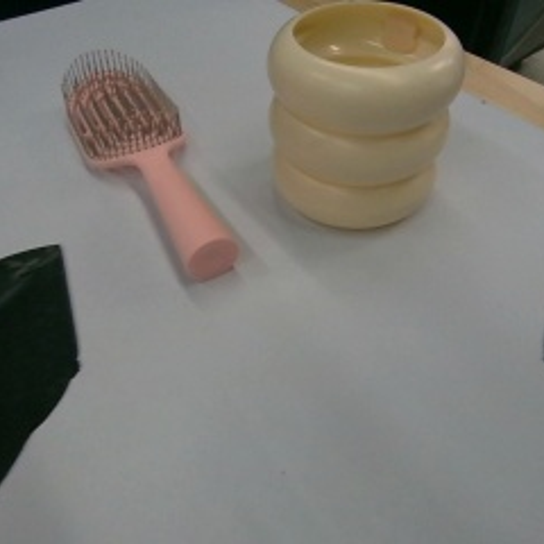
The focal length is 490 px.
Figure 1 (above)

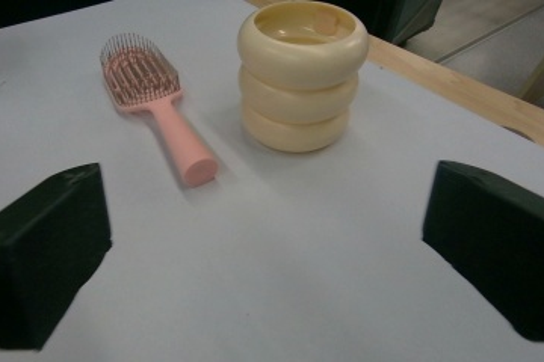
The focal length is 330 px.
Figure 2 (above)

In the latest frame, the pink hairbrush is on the left.
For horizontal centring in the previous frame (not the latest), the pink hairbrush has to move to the right.
